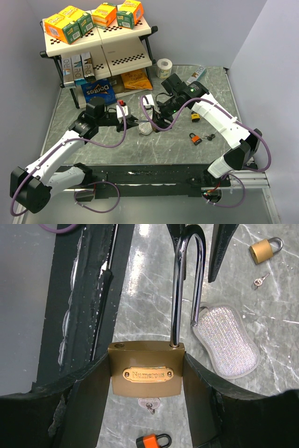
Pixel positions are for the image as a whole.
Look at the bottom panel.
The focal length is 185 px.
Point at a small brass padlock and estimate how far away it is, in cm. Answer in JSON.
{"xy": [264, 249], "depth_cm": 34.2}
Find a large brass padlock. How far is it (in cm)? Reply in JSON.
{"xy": [146, 368], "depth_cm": 13.7}
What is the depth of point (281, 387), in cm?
37.1
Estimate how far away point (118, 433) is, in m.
0.41
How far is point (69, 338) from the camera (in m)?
0.40
